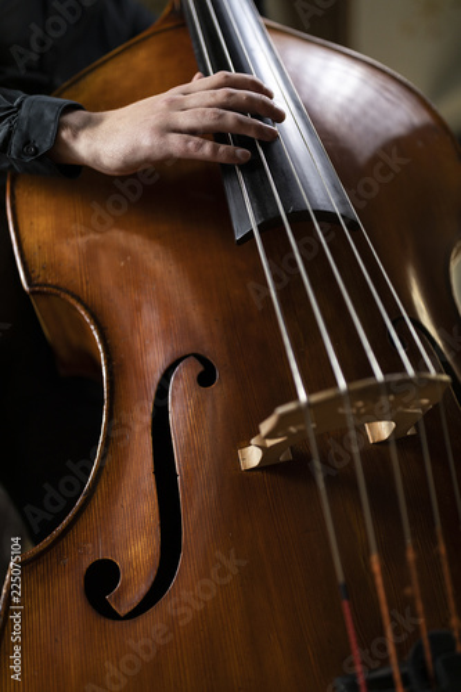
Input: Estimate how far from the lens the shirt cuff is.
Options: 590 mm | 846 mm
Output: 846 mm
Input: What's the real length of the f-hole, longest dimension?
Options: 108 mm | 364 mm | 669 mm | 198 mm
Output: 198 mm
Input: The f-hole — depth?
Options: 332 mm | 1367 mm | 674 mm | 164 mm
Output: 674 mm
Input: how far is it the f-hole near x=168, y=508 to the shirt cuff near x=38, y=134
Options: 556 mm | 823 mm | 376 mm
Output: 376 mm
